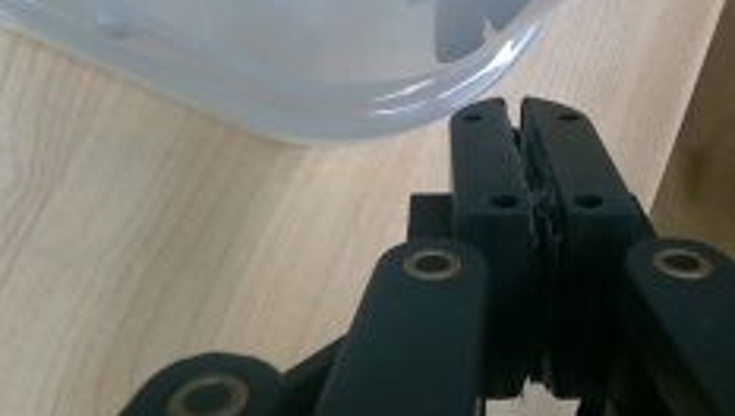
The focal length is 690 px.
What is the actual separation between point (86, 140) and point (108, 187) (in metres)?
0.015

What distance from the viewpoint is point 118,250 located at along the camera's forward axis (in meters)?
0.207

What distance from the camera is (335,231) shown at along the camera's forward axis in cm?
21.4

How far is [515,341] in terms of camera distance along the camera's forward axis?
0.289 feet

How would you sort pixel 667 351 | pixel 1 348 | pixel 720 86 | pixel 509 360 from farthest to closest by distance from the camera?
pixel 720 86 > pixel 1 348 > pixel 509 360 > pixel 667 351

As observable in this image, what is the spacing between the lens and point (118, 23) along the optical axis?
0.671ft

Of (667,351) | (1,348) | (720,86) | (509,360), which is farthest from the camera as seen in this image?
(720,86)

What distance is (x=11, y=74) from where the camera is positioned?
202 mm

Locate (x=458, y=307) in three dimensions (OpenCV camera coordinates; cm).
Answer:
(1.0, 1.0, 7.0)

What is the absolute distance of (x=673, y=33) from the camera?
227 millimetres

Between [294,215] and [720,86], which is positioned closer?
[294,215]

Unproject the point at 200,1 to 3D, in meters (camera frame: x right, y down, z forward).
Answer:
(-0.048, -0.061, 0.207)

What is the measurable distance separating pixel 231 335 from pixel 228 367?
0.149m

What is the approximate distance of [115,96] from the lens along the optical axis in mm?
205

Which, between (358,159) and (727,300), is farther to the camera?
(358,159)

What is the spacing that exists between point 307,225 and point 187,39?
65 millimetres

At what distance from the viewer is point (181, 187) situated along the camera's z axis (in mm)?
208

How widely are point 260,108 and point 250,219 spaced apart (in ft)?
0.108

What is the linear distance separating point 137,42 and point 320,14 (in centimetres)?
5.3

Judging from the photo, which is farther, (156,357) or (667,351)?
(156,357)

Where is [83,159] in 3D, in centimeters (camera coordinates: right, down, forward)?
(-7.9, -1.4, 20.5)

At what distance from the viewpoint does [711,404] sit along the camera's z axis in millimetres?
54
